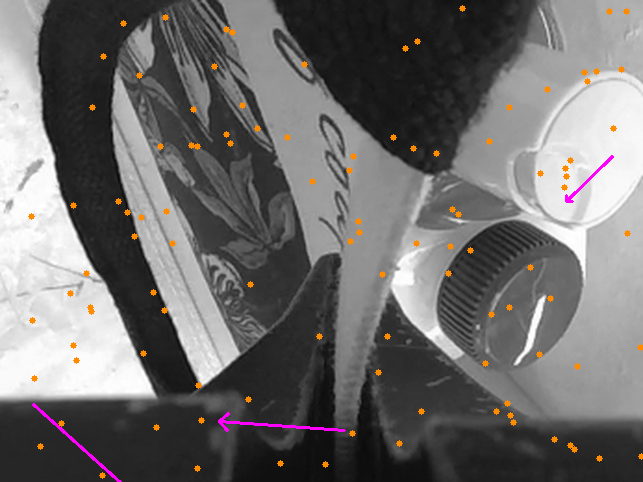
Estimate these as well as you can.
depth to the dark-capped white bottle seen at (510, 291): 16.0 centimetres
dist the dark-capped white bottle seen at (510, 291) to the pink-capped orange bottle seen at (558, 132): 5.5 centimetres
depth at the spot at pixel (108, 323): 32.6 centimetres
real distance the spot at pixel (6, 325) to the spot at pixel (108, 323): 4.2 centimetres
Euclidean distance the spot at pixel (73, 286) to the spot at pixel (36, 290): 1.5 centimetres
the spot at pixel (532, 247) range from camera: 16.1 centimetres
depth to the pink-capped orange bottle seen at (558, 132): 11.3 centimetres
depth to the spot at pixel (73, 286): 31.2 centimetres
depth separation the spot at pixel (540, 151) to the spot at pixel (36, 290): 19.1 centimetres
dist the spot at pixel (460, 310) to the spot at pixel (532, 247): 2.1 centimetres
